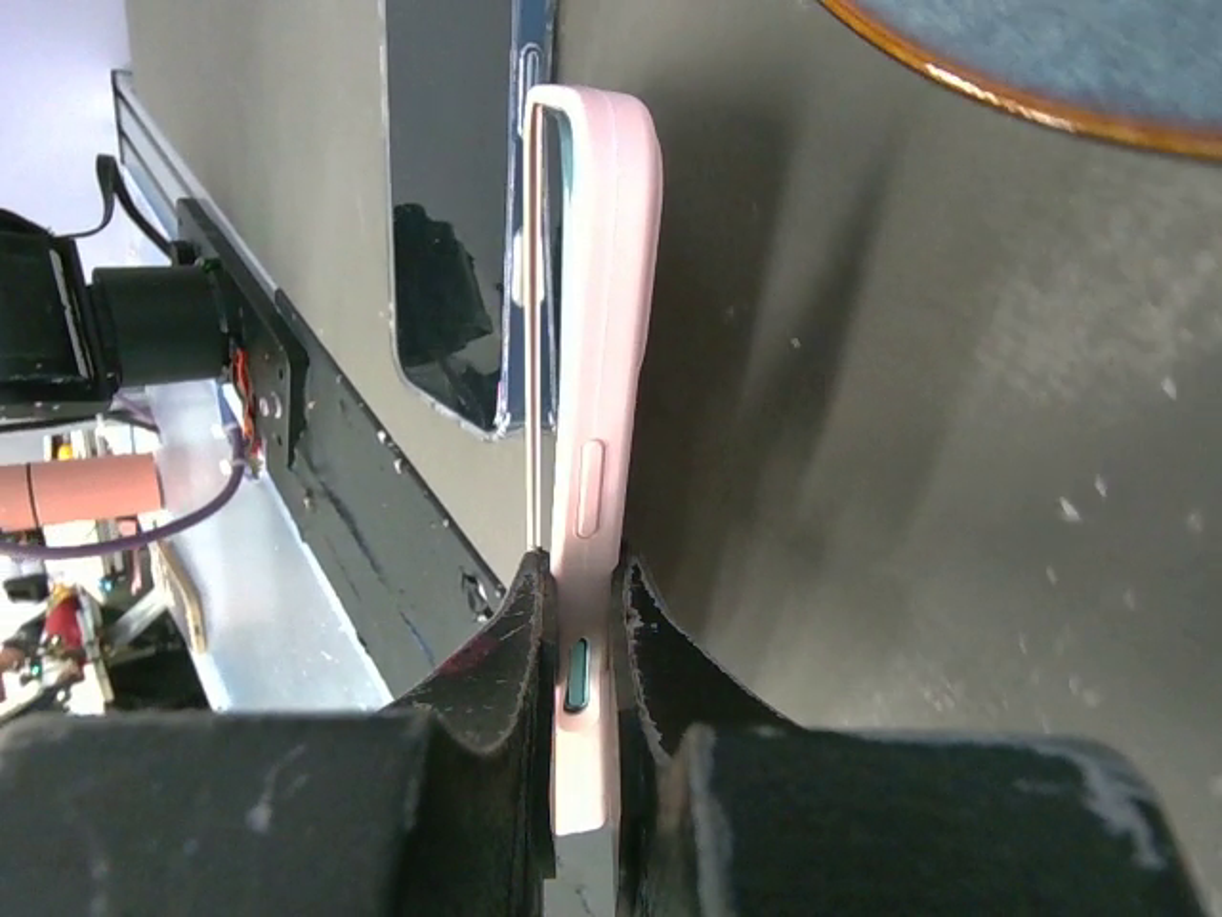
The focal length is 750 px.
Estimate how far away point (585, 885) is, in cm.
23.8
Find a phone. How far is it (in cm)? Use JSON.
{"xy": [608, 151], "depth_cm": 9.9}
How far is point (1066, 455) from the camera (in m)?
0.109
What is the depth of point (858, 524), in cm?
13.9
